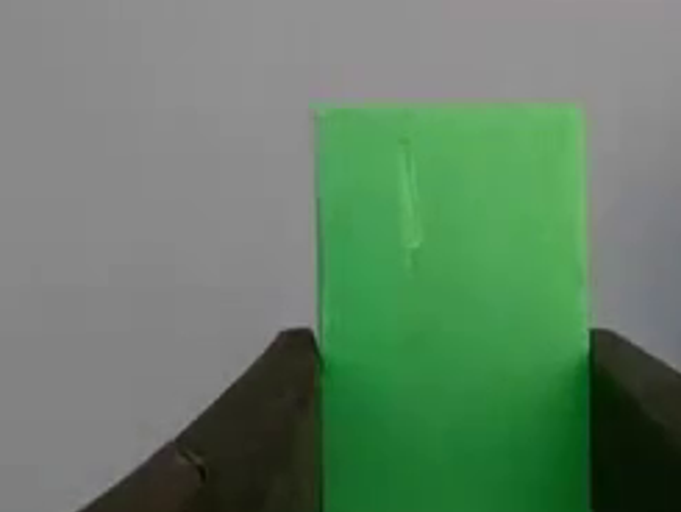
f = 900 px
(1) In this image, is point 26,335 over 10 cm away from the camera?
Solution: yes
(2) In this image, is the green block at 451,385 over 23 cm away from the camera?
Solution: no
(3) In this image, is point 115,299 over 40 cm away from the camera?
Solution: no
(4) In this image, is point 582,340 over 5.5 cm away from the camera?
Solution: yes
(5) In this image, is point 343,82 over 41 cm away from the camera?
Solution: no
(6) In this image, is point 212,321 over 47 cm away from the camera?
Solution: no
